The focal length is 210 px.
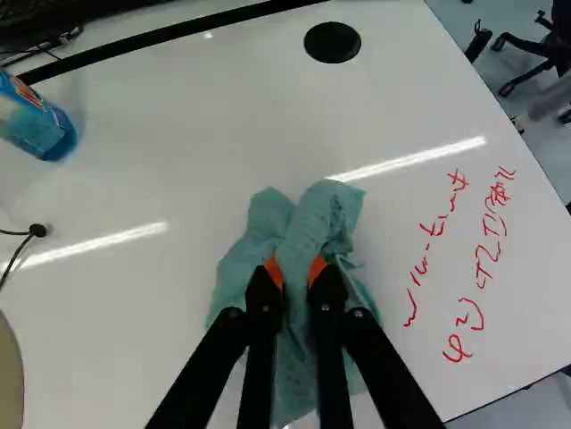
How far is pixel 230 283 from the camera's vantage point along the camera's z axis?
0.607 ft

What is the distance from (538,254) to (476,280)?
3.40 inches

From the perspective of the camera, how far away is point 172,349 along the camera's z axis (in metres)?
0.224

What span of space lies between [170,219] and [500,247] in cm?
39.6

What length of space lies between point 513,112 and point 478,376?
169.2 cm

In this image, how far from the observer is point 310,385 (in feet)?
0.466

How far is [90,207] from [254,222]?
9.13 inches

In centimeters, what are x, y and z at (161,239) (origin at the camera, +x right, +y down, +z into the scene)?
(-15.9, 2.1, 25.5)

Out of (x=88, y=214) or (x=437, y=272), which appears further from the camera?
(x=88, y=214)

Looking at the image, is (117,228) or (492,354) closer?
(492,354)

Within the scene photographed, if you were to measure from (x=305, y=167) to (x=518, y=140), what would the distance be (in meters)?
0.294

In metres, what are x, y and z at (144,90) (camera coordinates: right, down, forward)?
(-0.225, -0.199, 0.317)

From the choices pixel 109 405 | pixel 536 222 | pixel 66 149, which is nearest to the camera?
pixel 109 405

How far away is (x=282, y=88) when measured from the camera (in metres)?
0.313

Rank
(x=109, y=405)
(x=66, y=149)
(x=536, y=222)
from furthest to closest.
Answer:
1. (x=66, y=149)
2. (x=536, y=222)
3. (x=109, y=405)

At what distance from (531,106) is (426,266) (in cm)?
139.9

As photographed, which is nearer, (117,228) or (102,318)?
(102,318)

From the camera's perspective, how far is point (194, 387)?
0.286ft

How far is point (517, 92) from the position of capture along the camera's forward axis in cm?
124.8

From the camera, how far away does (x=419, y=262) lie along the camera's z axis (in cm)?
24.4

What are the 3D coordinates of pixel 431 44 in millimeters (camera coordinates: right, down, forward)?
(217, -282, 329)

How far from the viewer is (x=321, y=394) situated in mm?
86

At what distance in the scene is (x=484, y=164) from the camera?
274 millimetres
